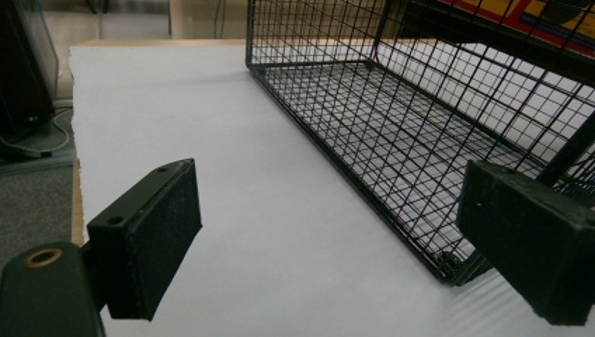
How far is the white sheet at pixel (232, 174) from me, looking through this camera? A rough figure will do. About 10 inches.
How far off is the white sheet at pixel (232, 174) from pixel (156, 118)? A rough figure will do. ~4 inches
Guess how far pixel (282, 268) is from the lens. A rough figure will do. Its depth is about 7 inches.
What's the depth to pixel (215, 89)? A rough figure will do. Looks like 14 inches.
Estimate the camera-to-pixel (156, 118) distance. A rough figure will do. It's about 11 inches away.
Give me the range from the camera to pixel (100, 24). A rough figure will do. 88 inches.
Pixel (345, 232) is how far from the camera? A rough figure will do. Roughly 8 inches.
